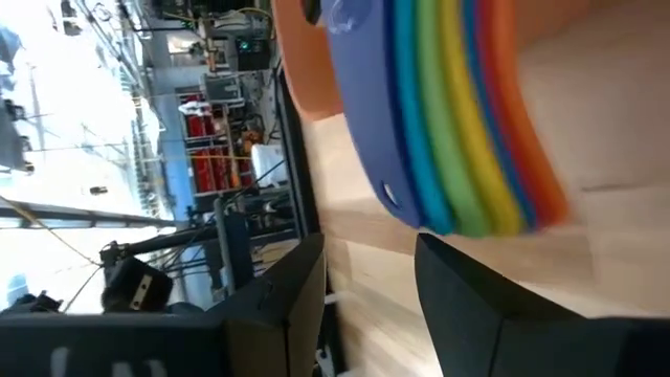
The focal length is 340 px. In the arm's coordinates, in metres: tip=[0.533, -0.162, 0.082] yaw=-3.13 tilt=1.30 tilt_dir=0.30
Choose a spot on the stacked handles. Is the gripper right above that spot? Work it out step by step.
Stacked handles: pixel (434, 214)
Going straight down, the gripper lands at: (561, 207)
Offset right in the image ~ 0.010 m (measured in the arm's xy plane; from this camera angle, the point appears left of the landing spot)
Offset up in the image ~ 0.019 m (measured in the arm's xy plane; from this camera angle, the point appears below the landing spot)
Image right, in the arm's axes = (cos(yaw), sin(yaw)) = (cos(-3.13), sin(-3.13)) = (-1.000, -0.012)
Image up, in the arm's axes = (-sin(yaw), cos(yaw)) = (0.012, -1.000)
Move = offset right * image right + offset up * image up = 0.010 * (-1.000, -0.012) + 0.019 * (0.012, -1.000) = (-0.010, -0.019) m
New position = tip + move = (0.533, -0.162) + (-0.010, -0.019) = (0.523, -0.181) m
Distance to move = sqrt((-0.010)**2 + (-0.019)**2) = 0.021 m
Lined up (within 0.02 m)? 0.021 >= 0.02, so no
